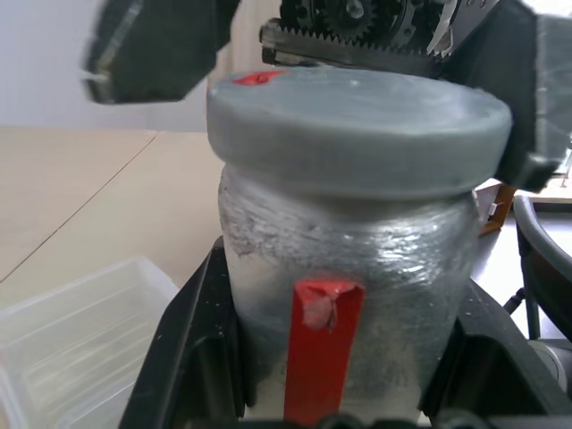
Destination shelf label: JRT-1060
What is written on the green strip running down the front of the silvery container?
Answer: The strip is red, with no visible writing.
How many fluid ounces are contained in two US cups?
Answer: Two US cups contain 16 US fluid ounces.
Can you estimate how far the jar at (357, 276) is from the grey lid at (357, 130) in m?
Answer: 0.022 m
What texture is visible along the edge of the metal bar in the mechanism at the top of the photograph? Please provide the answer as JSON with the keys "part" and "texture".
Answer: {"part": "metal bar", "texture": "a row of small teeth"}
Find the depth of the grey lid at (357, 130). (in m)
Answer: 0.050 m
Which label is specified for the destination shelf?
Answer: JRT-1060
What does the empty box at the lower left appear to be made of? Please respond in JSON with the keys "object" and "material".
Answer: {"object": "empty box", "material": "clear plastic"}
